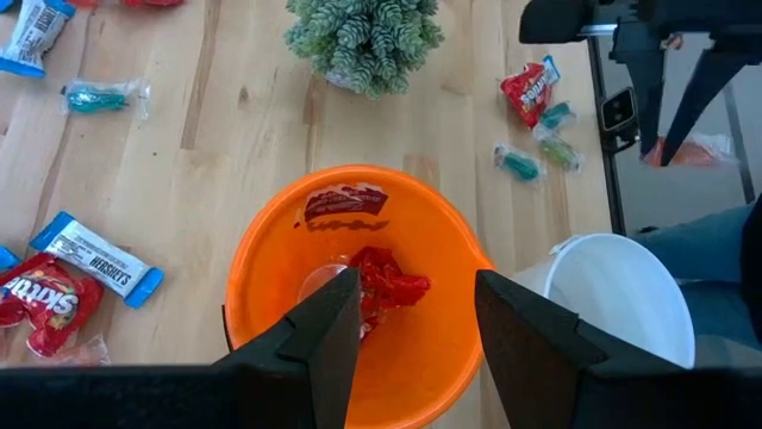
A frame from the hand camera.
If this photo were flipped upside down, would the spiky green plant appear above the red candy packet at <51, 298>? -> No.
In standard pixel coordinates, does the red candy packet at <51, 298> have a larger x-coordinate than the spiky green plant? -> No.
Which direction, left or right, would the red candy packet at <51, 298> need to go to end up on the other side of the spiky green plant as seen by the camera? -> Right.
